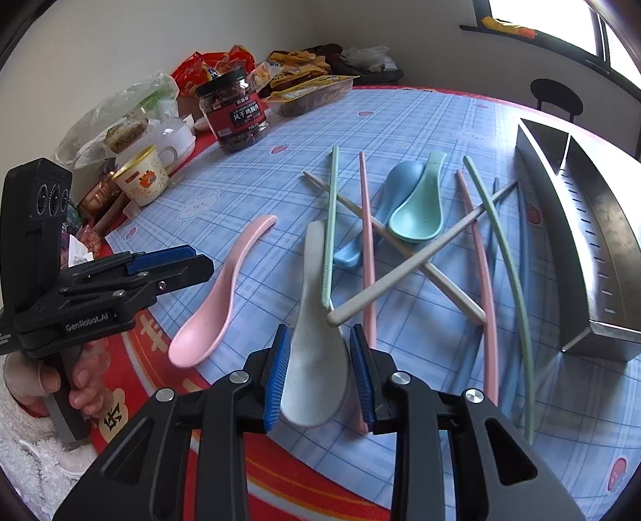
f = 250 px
(1) What depth would a depth sensor at the camera report for the spot at (474, 190)? (in cm) Answer in a sentence.
Solution: The z-distance from the camera to the spot at (474, 190) is 18.8cm.
(2) What depth would a depth sensor at the camera report for the spot at (412, 303)? (in cm) Answer in a sentence.
Solution: The z-distance from the camera to the spot at (412, 303) is 14.1cm.
(3) What depth would a depth sensor at the camera report for the spot at (272, 352)? (in cm) Answer in a sentence.
Solution: The z-distance from the camera to the spot at (272, 352) is 9.5cm.
(4) What depth would a depth sensor at the camera report for the spot at (386, 235)? (in cm) Answer in a sentence.
Solution: The z-distance from the camera to the spot at (386, 235) is 16.3cm.
(5) What depth would a depth sensor at the camera report for the spot at (165, 130)? (in cm) Answer in a sentence.
Solution: The z-distance from the camera to the spot at (165, 130) is 40.2cm.
